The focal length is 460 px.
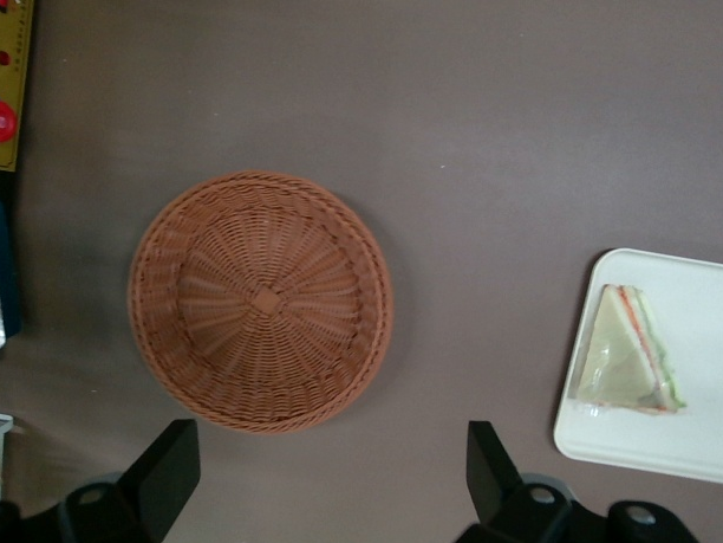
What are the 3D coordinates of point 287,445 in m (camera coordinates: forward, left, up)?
(0.578, 0.094, -0.221)

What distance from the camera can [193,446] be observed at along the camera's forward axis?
144 millimetres

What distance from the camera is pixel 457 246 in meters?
0.54

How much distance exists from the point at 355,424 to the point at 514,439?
199 mm

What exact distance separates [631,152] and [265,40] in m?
0.43

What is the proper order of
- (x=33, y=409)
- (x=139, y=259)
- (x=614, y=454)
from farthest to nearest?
(x=33, y=409)
(x=614, y=454)
(x=139, y=259)

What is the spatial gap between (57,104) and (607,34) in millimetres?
628

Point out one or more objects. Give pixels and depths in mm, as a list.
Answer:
- sandwich (626,366): 538 mm

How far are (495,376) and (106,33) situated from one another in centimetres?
60.2

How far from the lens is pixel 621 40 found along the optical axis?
1.640 ft

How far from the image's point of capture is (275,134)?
531mm

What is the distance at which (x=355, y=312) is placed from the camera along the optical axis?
546 mm

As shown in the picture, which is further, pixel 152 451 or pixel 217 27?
pixel 217 27

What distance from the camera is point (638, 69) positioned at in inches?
19.77

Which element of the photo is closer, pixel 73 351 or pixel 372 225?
pixel 372 225

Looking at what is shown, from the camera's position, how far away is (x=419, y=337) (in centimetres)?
55.1

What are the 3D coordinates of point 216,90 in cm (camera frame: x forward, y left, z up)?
(52.9, 16.5, 20.6)

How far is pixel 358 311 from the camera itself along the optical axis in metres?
0.54
